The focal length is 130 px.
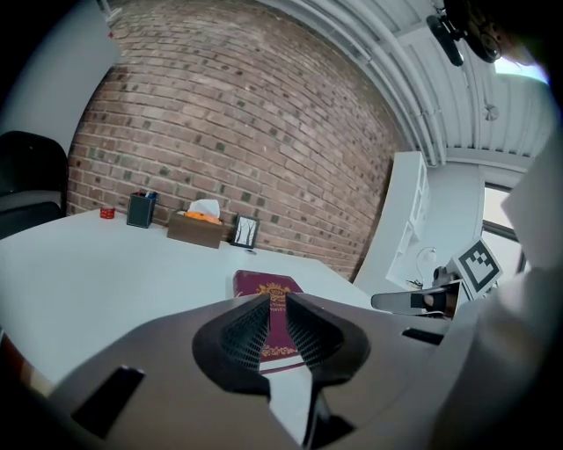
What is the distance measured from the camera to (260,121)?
536mm

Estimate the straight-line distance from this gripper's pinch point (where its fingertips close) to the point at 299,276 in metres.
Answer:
0.436

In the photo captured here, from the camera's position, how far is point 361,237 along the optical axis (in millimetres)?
1064

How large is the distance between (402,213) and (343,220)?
0.539 meters

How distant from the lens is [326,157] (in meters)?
0.729

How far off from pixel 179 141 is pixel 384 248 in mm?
1473

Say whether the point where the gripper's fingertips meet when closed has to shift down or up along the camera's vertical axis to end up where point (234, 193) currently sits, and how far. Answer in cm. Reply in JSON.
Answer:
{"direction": "up", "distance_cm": 19.3}

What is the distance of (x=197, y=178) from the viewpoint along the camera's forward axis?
0.494 metres

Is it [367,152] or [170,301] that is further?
[367,152]

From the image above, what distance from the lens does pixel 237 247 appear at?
1.915ft

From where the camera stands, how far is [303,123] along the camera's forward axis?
0.622 metres

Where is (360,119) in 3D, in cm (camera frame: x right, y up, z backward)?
(61.2, 81.2, -77.9)

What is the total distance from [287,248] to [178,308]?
622 mm

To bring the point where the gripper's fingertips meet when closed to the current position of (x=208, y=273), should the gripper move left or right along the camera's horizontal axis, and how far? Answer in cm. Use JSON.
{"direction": "left", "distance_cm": 20.4}

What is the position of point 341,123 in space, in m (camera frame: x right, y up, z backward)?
(0.406, 0.679, -0.718)

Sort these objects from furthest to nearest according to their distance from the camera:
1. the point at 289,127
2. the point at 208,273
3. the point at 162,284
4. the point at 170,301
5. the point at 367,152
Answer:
the point at 367,152 → the point at 289,127 → the point at 208,273 → the point at 162,284 → the point at 170,301

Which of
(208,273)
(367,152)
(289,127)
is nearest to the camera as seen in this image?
(208,273)

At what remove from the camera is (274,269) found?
49.8 cm

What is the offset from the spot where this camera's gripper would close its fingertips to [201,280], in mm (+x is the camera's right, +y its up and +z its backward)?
(-202, -84, -171)

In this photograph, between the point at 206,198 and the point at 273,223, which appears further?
the point at 273,223

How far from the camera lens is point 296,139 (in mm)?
630

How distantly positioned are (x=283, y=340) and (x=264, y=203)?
0.565 m

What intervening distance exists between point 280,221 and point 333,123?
0.715m

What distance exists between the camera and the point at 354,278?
1183 millimetres

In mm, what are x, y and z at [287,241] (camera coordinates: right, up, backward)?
(35, -95, -747)

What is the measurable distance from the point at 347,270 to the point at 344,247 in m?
0.273

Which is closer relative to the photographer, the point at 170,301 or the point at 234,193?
the point at 170,301
